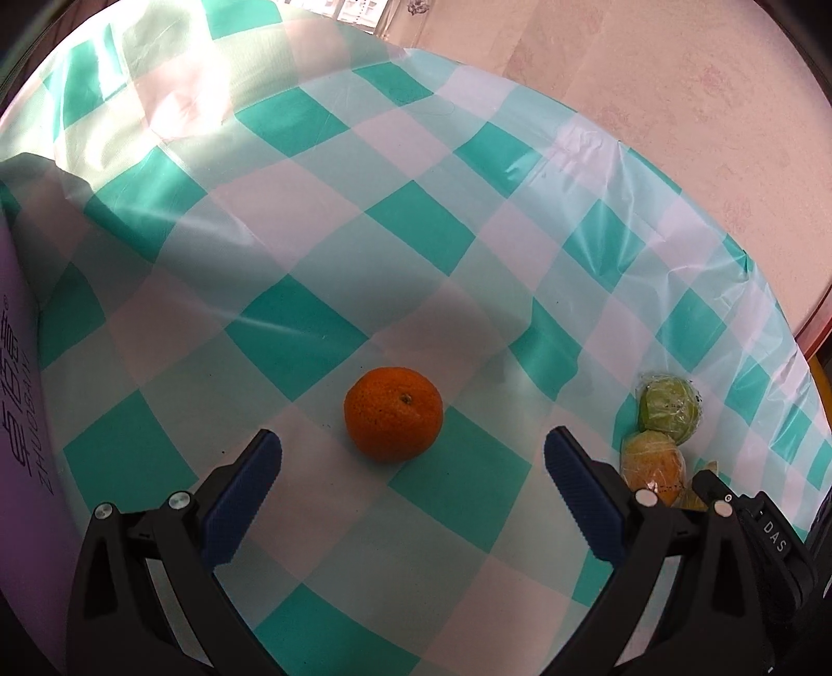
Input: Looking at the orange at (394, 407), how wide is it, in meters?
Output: 0.040
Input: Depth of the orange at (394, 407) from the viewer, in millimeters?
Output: 119
